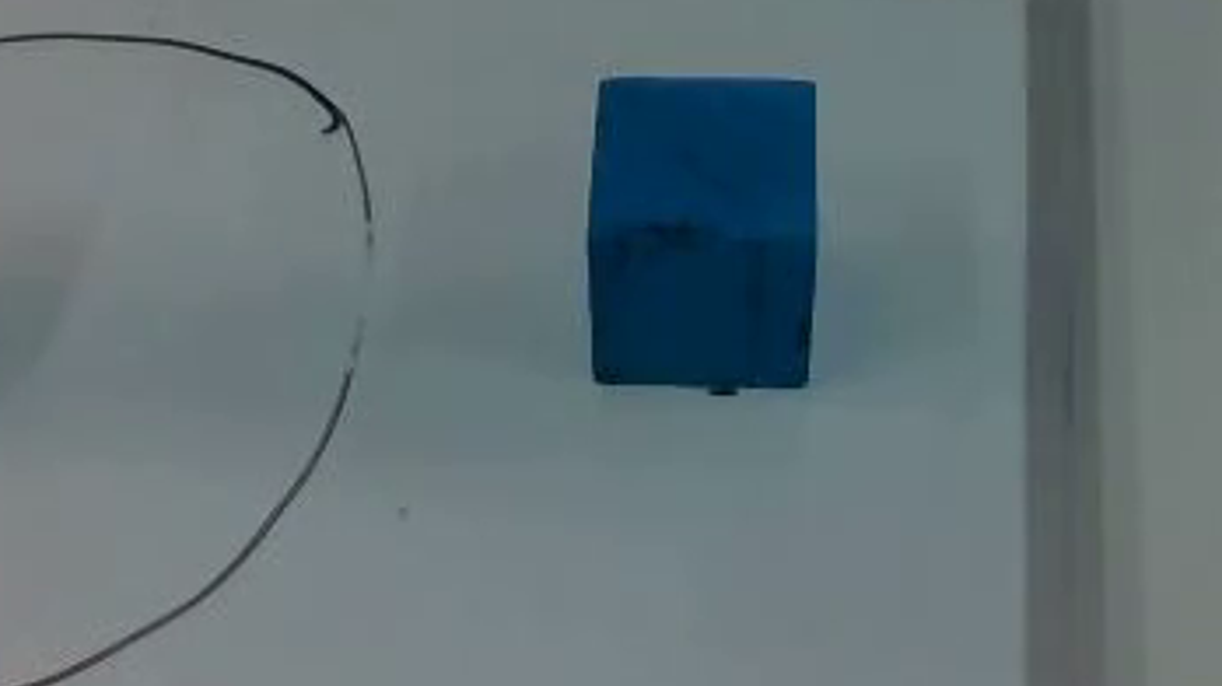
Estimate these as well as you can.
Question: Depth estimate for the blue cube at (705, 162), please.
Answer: 45.8 centimetres

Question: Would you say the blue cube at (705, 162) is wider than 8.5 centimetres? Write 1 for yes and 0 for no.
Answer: 0

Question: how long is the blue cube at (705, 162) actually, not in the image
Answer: 6.8 centimetres

